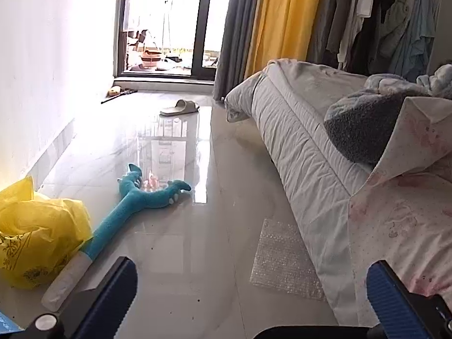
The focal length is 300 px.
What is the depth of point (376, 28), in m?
1.68
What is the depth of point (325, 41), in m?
1.83
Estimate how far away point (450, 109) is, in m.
0.38
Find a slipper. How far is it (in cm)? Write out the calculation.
Position in the image: (183, 106)
Edge pixels: (160, 110), (196, 104)
Apparent size = sqrt((196 - 160)^2 + (110 - 104)^2) = 36 px
Actual size: about 21.5 cm
Depth = focal length * actual size / apparent size = 300 * 21.5 / 36 = 179.2 cm
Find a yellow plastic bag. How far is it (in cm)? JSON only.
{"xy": [31, 234], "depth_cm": 55.5}
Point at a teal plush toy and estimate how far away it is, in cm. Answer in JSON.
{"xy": [136, 199], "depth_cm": 91.2}
